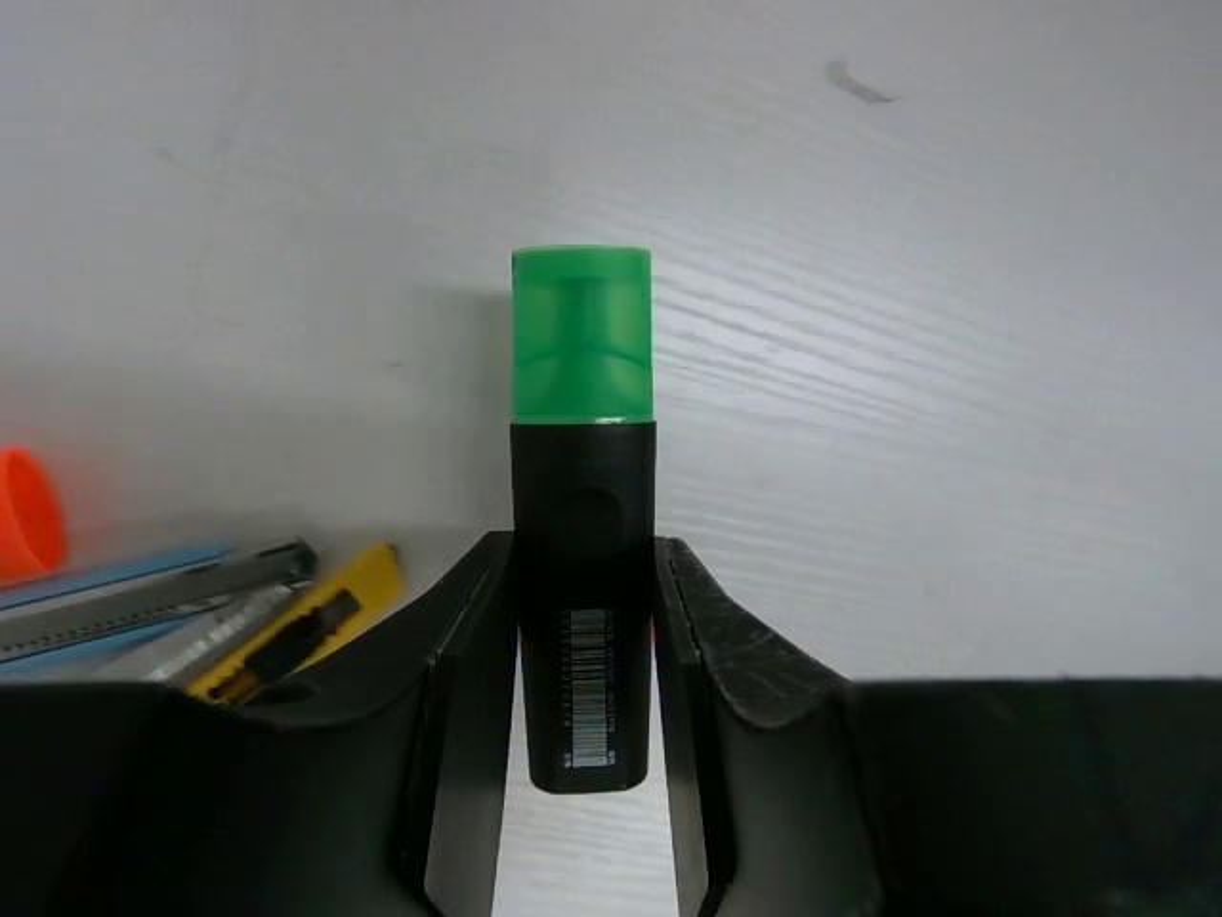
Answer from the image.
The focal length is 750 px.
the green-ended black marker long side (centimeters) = 10
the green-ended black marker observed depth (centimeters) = 13
